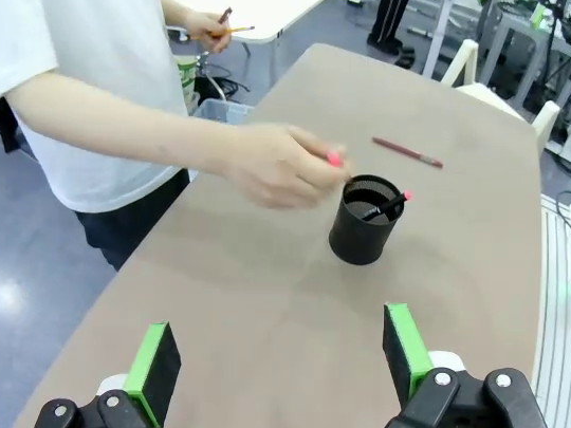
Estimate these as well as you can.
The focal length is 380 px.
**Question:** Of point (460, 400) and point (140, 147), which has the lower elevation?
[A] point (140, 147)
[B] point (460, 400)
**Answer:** A

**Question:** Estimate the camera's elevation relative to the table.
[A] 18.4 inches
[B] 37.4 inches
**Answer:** A

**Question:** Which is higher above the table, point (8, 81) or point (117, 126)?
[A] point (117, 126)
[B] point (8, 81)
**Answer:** B

